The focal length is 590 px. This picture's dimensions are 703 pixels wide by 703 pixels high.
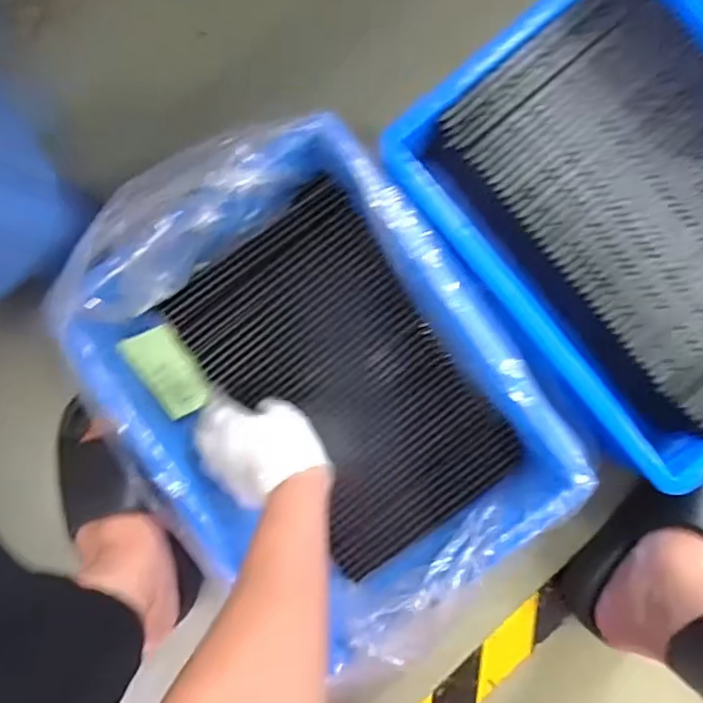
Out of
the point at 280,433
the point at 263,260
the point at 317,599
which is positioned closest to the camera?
the point at 317,599

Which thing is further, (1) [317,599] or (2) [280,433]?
(2) [280,433]

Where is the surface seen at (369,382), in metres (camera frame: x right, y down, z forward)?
(0.019, 0.032, 0.607)

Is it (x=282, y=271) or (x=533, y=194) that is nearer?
(x=533, y=194)

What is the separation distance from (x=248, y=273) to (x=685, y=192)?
1.369 feet

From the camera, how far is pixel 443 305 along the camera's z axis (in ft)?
1.691

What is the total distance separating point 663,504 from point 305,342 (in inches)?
14.71

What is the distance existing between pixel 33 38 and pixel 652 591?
0.788m

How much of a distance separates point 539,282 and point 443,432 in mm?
190

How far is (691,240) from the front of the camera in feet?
1.712

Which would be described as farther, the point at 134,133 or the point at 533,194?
the point at 134,133

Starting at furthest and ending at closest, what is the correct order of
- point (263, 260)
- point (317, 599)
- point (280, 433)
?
1. point (263, 260)
2. point (280, 433)
3. point (317, 599)

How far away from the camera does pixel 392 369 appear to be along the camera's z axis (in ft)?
1.984

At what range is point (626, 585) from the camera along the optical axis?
51.5cm

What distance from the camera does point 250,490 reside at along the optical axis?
0.479 meters

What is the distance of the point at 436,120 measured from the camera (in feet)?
1.717

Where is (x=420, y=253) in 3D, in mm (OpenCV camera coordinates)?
(60, -86, 514)

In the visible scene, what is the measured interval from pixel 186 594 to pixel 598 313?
1.527 ft

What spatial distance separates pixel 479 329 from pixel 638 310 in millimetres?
150

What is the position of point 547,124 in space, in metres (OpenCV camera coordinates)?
(0.177, -0.205, 0.529)

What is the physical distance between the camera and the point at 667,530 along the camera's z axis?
51.9cm

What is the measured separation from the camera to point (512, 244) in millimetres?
627

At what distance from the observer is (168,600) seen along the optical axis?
53.3 centimetres
